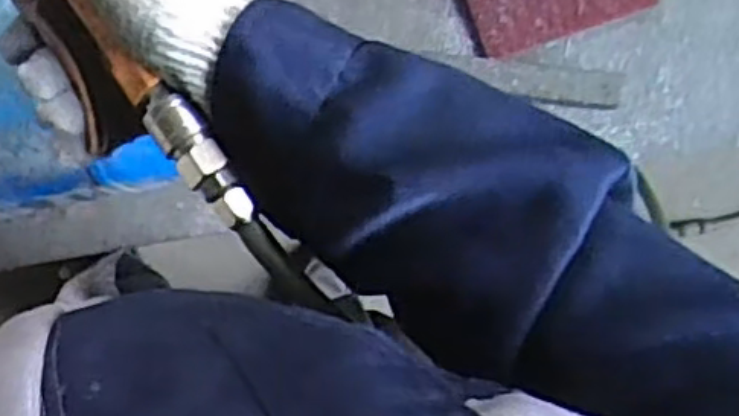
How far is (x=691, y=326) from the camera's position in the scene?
0.313m

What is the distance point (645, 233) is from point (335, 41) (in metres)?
0.131

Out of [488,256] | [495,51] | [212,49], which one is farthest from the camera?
[495,51]

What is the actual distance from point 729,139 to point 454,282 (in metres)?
0.636

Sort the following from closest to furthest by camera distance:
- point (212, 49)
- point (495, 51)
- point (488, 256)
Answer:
point (488, 256), point (212, 49), point (495, 51)

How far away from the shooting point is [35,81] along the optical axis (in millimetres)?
403

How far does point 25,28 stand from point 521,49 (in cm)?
53.7

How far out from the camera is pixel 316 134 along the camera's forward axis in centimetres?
35.9

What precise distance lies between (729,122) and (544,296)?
2.100ft

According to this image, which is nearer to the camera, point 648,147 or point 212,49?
point 212,49

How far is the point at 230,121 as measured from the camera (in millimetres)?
379

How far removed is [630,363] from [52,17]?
0.293 m

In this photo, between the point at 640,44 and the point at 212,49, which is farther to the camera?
the point at 640,44

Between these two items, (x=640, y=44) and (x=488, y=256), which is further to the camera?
(x=640, y=44)

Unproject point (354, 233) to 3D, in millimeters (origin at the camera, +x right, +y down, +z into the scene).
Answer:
(-7, 10, 359)

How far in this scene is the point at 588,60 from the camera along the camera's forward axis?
878mm

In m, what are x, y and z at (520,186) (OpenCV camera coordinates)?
(0.049, -0.007, 0.331)

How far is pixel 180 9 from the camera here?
1.213 ft

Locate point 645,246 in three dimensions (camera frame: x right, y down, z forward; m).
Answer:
(0.087, 0.013, 0.330)

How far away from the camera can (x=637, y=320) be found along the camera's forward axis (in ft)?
1.044

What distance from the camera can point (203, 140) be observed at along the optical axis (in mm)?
390

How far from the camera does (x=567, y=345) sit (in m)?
0.321

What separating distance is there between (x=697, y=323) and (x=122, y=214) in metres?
0.640
